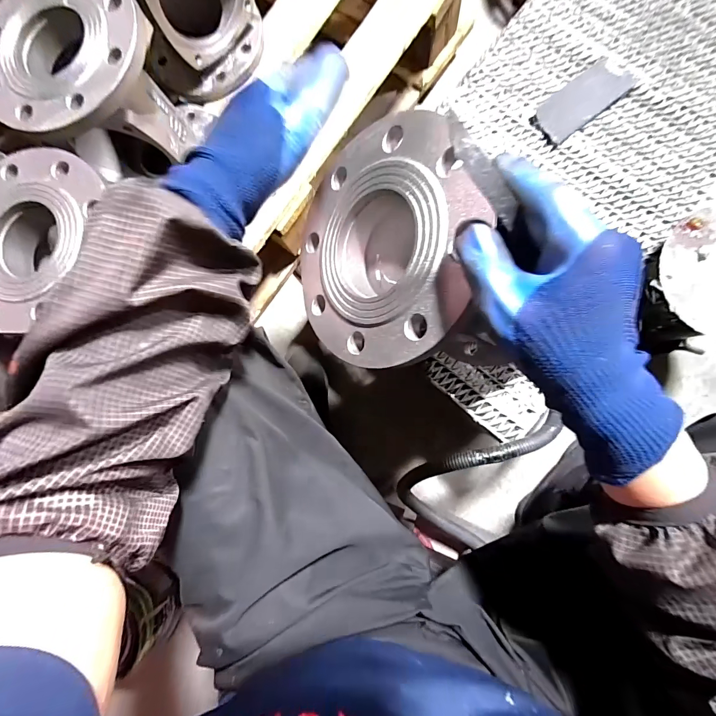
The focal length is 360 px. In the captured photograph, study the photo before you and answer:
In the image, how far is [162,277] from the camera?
0.667 ft

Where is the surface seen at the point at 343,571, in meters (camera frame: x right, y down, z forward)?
(-0.014, 0.201, 0.340)

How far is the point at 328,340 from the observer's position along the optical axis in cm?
32.6

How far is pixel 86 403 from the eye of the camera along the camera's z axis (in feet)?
0.613

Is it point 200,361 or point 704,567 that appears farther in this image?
point 200,361

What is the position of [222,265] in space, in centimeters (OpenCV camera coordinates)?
(-8.8, -6.0, 23.4)

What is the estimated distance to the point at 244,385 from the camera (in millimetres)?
310

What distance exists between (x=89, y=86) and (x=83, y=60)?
0.028m

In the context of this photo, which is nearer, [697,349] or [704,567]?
[704,567]

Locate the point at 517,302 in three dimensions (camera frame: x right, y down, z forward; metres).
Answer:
(0.083, -0.029, 0.187)

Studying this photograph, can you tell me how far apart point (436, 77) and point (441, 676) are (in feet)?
2.967

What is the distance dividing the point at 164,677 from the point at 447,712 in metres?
0.809

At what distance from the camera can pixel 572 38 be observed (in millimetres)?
526

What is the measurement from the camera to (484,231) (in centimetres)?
20.8

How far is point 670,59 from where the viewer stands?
20.04 inches

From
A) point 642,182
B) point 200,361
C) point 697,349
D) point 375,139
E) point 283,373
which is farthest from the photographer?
point 697,349

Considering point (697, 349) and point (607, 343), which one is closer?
point (607, 343)

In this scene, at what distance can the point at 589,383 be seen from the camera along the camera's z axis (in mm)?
183

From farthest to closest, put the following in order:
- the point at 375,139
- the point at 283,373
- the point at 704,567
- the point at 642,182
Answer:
1. the point at 642,182
2. the point at 283,373
3. the point at 375,139
4. the point at 704,567

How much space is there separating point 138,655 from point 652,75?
3.735 ft

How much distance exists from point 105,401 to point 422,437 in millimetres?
627

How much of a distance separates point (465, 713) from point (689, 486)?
173 mm

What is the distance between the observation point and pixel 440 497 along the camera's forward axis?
68.1 centimetres
